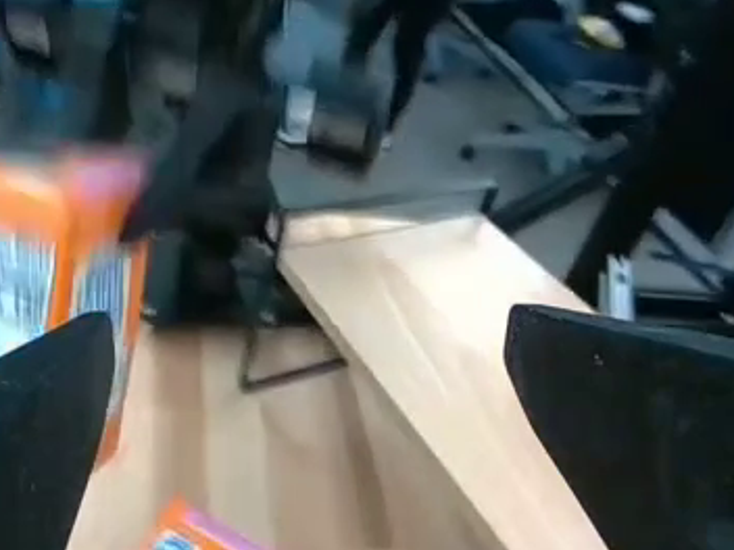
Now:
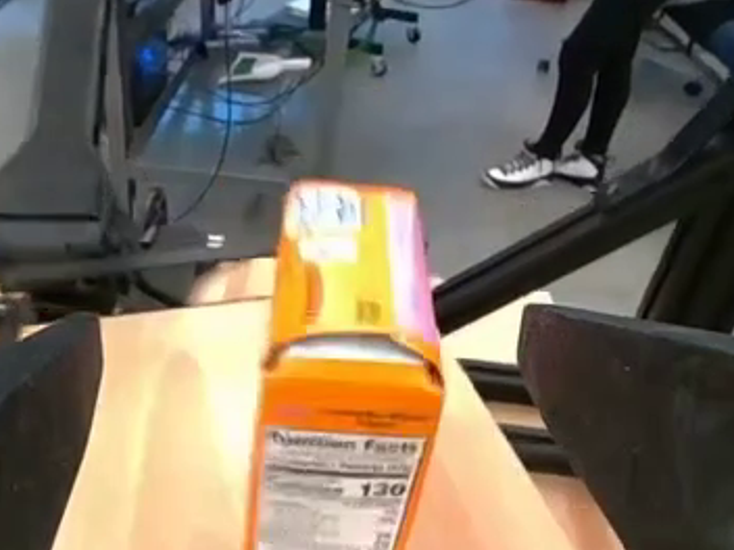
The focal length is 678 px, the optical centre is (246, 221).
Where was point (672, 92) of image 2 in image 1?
[468, 76]
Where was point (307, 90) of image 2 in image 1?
hidden
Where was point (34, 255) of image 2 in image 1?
[220, 206]
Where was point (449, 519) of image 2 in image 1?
hidden
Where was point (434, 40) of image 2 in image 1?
hidden
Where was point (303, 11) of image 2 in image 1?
out of view
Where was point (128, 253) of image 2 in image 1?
[266, 204]
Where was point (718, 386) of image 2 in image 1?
on the gripper
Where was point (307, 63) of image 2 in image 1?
hidden
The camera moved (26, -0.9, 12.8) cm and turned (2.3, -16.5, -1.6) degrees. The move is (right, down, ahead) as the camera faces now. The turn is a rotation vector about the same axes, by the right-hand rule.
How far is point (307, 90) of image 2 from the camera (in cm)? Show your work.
Same point in image 1: hidden, so can't triangulate
Depth by eye ≈ 247.5 cm
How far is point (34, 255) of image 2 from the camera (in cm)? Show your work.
Same point in image 1: (220, 206)
Lens distortion: small
Without the rotation = (220, 206) rotated by (-2.3, 16.5, 1.6) degrees = (419, 235)
Disparity in x = 419 - 34 = 385 px
Pixels from centre = 419 - 246 = 173 px
Depth = (focal length * move right - pixels from centre * move ahead) / disparity = (678 * 26 - 173 * 12.8) / 385 = (17628 - 2214.4) / 385 = 15413.6 / 385 = 40.0 cm
